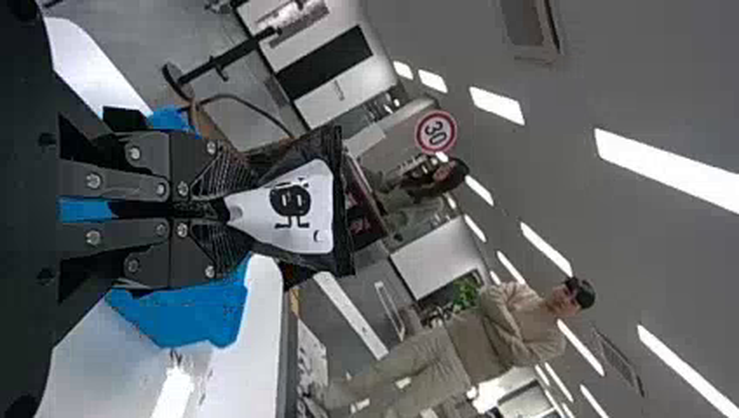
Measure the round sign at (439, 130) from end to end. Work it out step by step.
Actual size: about 44.6 cm
Opposite edges: (421, 149), (452, 118)
Apparent size = sqrt((452 - 421)^2 + (149 - 118)^2) = 44 px
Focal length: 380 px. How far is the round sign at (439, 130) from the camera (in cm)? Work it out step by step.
Distance from the camera = focal length * actual size / apparent size = 380 * 44.6 / 44 = 385.2 cm
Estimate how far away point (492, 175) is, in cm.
553.3
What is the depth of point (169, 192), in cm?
13.0
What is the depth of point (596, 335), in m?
4.85
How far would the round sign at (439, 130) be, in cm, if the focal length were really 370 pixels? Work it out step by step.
Distance from the camera = focal length * actual size / apparent size = 370 * 44.6 / 44 = 375.0 cm
